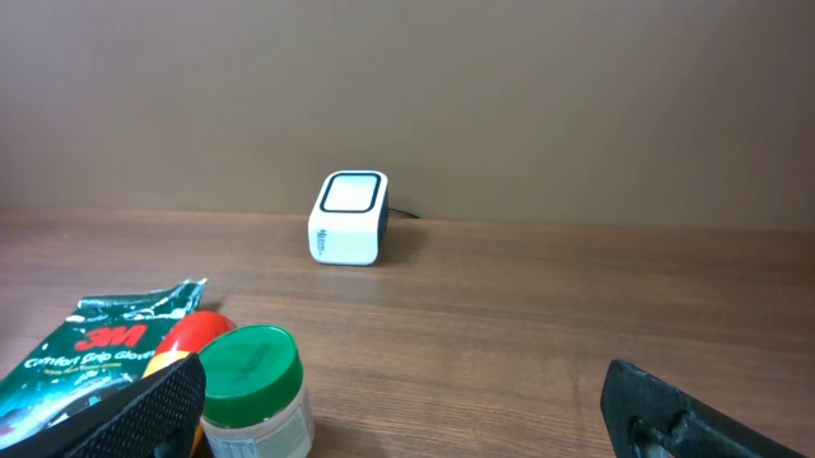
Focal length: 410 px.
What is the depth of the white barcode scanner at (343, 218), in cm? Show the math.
Real span ≈ 9.6 cm
Edges: (310, 218), (386, 218)
Span in pixels = 386 − 310 = 76 px
Depth = focal length × real span / span in pixels = 410 × 9.6 / 76 = 51.8 cm
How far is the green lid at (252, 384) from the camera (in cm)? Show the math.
Real span ≈ 5.8 cm
Edges: (249, 326), (254, 424)
Span in pixels = √((254 − 249)² + (424 − 326)²) = 98 px
Depth = focal length × real span / span in pixels = 410 × 5.8 / 98 = 24.3 cm
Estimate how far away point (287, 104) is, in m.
0.613
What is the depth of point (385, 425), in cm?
30.4
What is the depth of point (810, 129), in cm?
50.0
